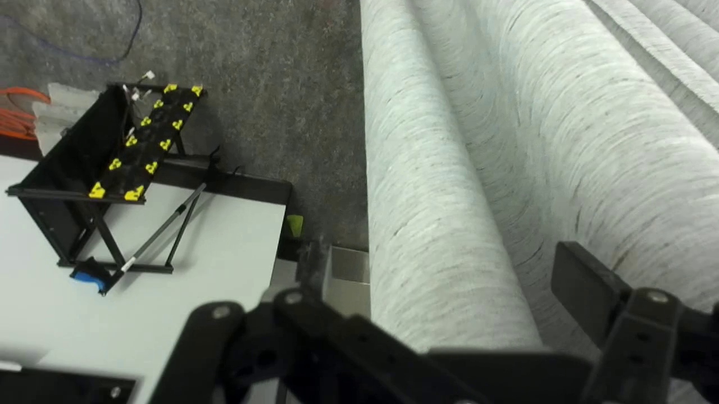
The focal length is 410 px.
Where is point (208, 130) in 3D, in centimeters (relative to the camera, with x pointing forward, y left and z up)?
(168.6, 62.7, 29.6)

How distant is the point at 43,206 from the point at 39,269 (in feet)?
0.85

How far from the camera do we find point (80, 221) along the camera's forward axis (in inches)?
56.72

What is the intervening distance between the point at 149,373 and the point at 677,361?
4.489ft

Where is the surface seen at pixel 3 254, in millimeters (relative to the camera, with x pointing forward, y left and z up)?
(1377, 1193, -173)

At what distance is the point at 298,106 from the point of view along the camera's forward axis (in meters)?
1.60

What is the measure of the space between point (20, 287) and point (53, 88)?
772 mm

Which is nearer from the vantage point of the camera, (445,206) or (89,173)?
(445,206)

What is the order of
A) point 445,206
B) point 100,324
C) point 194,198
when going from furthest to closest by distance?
point 194,198
point 100,324
point 445,206

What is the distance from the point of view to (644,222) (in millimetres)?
177

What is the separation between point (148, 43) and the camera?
4.863 ft

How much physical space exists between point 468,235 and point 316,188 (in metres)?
1.62

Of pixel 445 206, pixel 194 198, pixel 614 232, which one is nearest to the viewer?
pixel 614 232

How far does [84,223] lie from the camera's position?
4.793 feet

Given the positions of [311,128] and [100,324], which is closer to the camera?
[100,324]

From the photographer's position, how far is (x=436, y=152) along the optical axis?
290 mm

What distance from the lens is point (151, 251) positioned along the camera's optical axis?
1.47 meters

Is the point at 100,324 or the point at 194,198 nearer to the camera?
the point at 100,324

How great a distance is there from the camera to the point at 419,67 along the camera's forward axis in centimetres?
39.7

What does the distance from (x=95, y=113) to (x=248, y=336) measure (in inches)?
67.02

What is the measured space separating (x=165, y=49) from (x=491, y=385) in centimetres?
169.2

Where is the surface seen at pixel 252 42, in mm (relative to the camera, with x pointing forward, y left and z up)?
(1456, 384, 565)

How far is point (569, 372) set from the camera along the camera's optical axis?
0.09m
